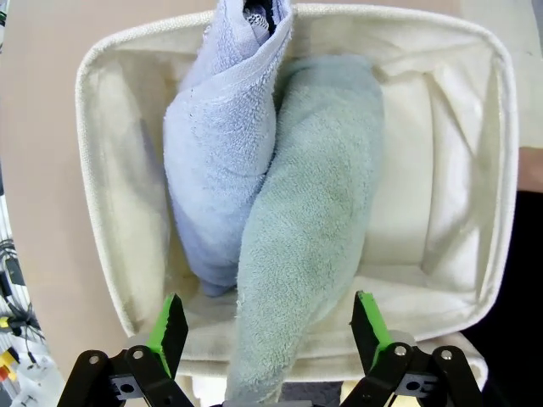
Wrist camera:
Operator: Is the surface at (58, 354) nearer the camera than the surface at (371, 355), or is it the reverse?
Robot: the surface at (371, 355)
Operator: how far is it the surface at (311, 315) to the surface at (366, 333)
(in cm) Round it.
Robot: ~4 centimeters
Operator: what is distance between the surface at (199, 164) and the surface at (371, 355)
(in cm) Round it.
Robot: ~13 centimeters
Operator: Where along the depth axis is the surface at (517, 156), counting from the camera? (in cm) Round it.
Robot: ~16 centimeters
Operator: Find the depth of the surface at (311, 315). (in cm) Round it.
Robot: ~15 centimeters
Operator: As seen in the photo, which lies farther from the camera: the surface at (199, 164) or the surface at (445, 90)?
Robot: the surface at (445, 90)
Operator: What is the distance between the camera and the surface at (366, 333)? (in cm) Round it.
Robot: ~11 centimeters
